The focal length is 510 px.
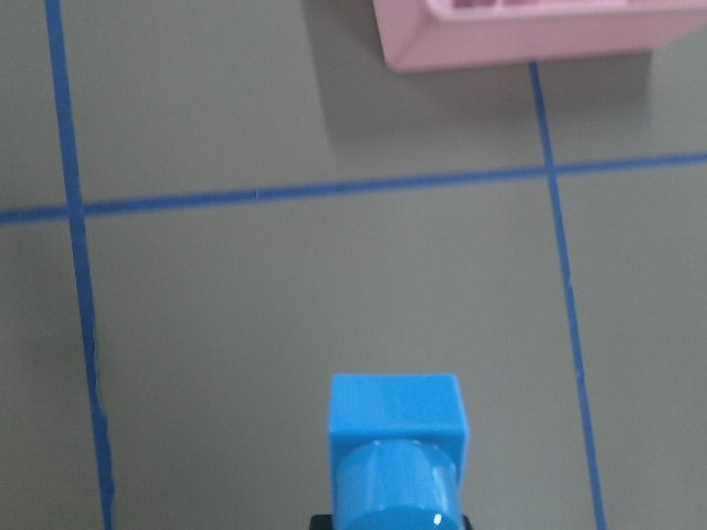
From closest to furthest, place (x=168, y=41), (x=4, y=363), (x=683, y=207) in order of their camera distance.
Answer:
(x=4, y=363)
(x=168, y=41)
(x=683, y=207)

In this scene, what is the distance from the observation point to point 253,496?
15.14 inches

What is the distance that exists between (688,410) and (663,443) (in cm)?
4.5

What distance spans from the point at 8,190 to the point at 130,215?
8.0 centimetres

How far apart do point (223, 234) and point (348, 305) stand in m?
0.11

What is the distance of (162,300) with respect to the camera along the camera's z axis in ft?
1.24

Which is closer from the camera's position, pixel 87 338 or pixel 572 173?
pixel 87 338

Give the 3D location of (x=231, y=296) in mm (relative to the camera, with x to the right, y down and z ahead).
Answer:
(-93, 22, 390)

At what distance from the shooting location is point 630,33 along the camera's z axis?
450 mm

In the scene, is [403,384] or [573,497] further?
[573,497]

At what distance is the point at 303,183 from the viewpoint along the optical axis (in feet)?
1.35

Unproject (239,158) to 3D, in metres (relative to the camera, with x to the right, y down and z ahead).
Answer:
(-0.089, -0.085, 0.400)

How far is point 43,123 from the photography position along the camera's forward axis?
36.1 centimetres

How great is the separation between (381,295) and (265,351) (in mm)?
104

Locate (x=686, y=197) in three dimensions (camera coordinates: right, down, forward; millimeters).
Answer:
(342, -73, 527)

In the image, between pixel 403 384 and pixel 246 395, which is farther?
pixel 246 395

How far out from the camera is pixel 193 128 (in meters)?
0.39

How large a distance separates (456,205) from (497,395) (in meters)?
0.17

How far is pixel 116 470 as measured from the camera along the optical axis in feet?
1.18

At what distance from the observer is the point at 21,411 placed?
0.35m

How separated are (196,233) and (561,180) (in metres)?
0.33

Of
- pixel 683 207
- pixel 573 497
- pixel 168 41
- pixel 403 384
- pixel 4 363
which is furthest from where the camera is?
pixel 683 207

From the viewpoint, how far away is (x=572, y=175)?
48.8 cm
